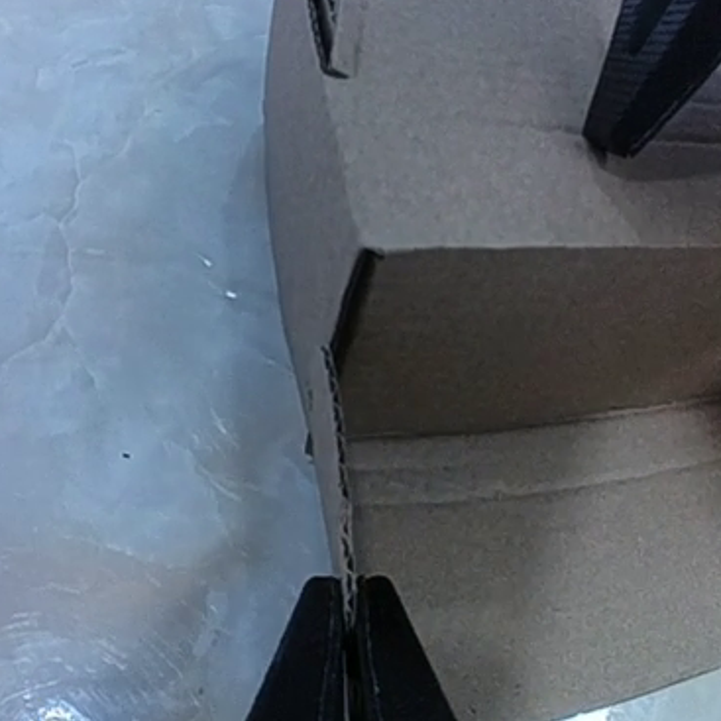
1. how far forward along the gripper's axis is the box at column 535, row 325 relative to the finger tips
~27 mm
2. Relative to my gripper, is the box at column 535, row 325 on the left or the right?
right
